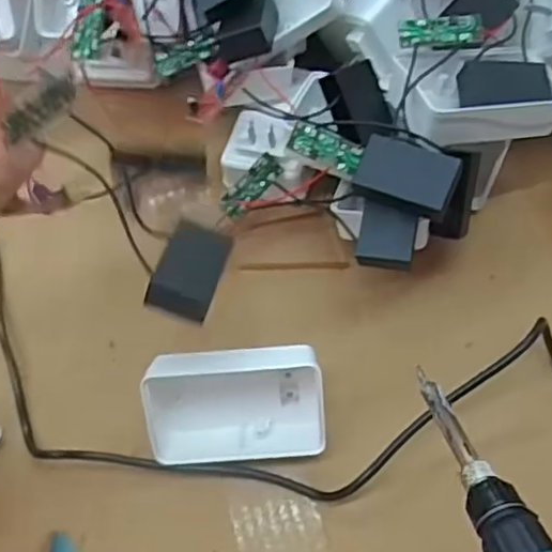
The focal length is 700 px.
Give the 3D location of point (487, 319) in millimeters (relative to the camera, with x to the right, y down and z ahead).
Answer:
(123, 25, 403)

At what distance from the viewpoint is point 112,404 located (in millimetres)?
394

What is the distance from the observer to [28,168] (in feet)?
0.920

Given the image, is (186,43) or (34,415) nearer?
(34,415)

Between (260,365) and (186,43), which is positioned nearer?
(260,365)

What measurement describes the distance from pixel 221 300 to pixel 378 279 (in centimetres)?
9.4

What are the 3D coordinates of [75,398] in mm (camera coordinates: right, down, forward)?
(-113, 69, 394)

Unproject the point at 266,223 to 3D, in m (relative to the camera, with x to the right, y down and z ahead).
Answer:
(-0.006, -0.033, 0.444)

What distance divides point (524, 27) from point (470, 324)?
178mm

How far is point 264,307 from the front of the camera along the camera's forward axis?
16.19 inches

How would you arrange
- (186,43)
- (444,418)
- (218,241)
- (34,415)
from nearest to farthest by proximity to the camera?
(444,418), (218,241), (34,415), (186,43)

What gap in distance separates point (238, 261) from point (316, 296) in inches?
2.08

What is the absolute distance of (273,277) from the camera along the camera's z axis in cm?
42.1

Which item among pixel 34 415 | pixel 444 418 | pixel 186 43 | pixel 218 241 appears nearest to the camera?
pixel 444 418

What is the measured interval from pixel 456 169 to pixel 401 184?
1.07 inches

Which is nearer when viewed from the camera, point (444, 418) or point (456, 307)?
point (444, 418)

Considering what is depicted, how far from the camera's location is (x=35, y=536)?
0.363 meters

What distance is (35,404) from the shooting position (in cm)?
39.2

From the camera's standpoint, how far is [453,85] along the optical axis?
40.5 cm

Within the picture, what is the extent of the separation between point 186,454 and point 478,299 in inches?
7.46

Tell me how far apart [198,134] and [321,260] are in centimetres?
10.9

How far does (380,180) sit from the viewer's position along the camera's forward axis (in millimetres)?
352

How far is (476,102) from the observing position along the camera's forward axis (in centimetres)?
38.9
